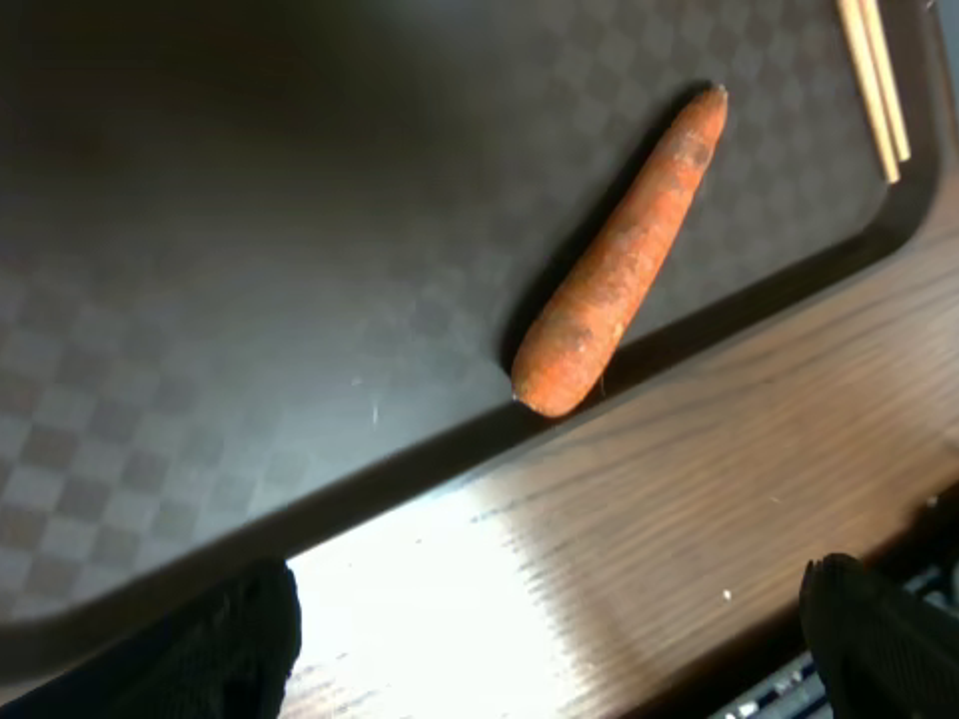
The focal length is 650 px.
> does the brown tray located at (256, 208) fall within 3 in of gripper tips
no
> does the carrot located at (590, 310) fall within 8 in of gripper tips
yes
